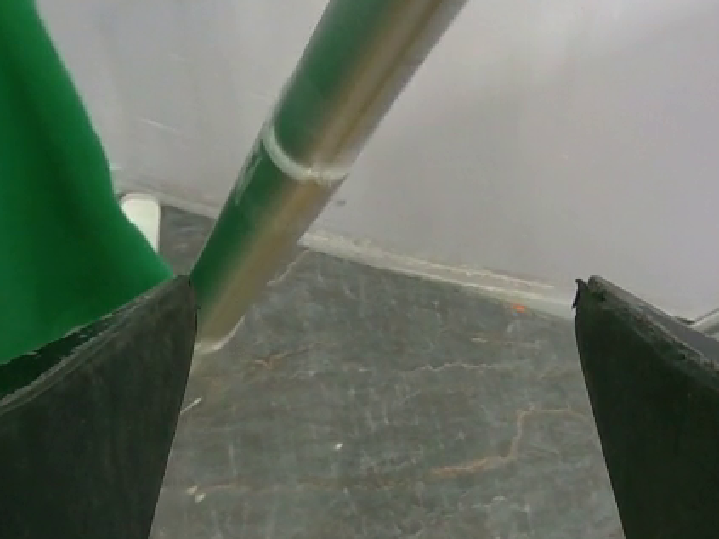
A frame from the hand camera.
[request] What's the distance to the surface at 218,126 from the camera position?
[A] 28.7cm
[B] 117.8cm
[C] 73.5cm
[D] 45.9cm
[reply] D
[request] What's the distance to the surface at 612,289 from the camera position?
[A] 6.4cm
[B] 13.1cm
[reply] B
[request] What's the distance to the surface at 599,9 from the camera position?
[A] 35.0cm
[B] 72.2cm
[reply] A
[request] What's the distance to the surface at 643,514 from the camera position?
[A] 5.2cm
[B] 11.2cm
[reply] B
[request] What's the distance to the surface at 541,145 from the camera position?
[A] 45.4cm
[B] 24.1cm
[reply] A
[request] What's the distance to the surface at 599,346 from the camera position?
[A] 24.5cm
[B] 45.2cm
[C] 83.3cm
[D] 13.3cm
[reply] D
